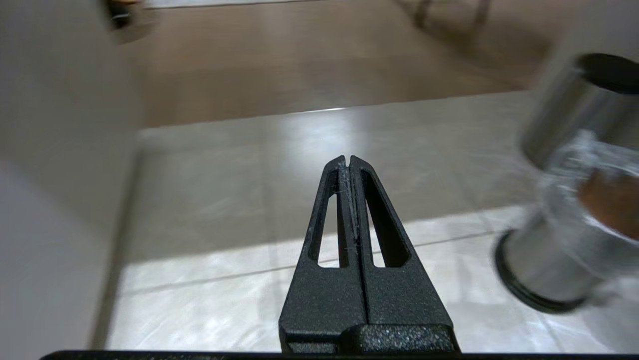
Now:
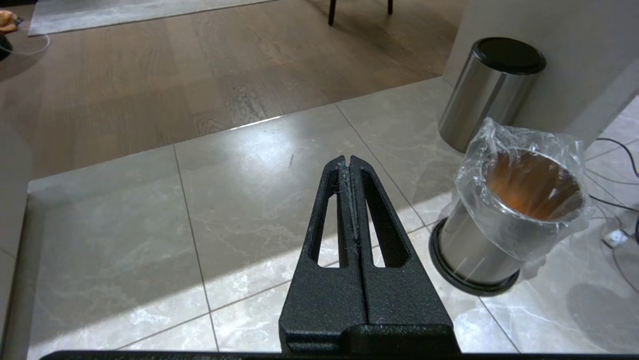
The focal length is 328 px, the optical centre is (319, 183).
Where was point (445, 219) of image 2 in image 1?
[512, 230]
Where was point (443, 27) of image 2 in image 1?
[536, 40]
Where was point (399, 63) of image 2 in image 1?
[483, 72]
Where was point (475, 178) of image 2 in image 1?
[564, 188]
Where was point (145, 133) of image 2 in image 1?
[234, 103]
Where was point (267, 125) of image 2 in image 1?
[345, 113]
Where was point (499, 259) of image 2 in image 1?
[570, 276]
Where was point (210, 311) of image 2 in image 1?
[274, 269]
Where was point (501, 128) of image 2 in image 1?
[598, 143]
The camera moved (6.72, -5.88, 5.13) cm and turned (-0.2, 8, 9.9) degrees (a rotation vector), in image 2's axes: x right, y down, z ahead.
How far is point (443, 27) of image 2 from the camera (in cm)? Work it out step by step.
In image 1: (536, 40)
Lens distortion: small
Corrected for the turn = (536, 40) rotated by (0.2, -8, -9.9) degrees = (451, 20)
Disparity in x = 451 - 443 = 8 px, too small to triangulate
Depth ≈ 175.9 cm
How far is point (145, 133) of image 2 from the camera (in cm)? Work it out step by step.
In image 1: (234, 103)
Lens distortion: small
Corrected for the turn = (234, 103) rotated by (0.2, -8, -9.9) degrees = (170, 118)
Disparity in x = 170 - 145 = 25 px
Pixels from centre = 170 - 319 = -149 px
Depth = (focal length · move right - pixels from centre · move ahead) / disparity = (328 · 6.72 - (-149) · 5.13) / 25 = (2204.16 - (-764.37)) / 25 = 2968.53 / 25 = 118.7 cm
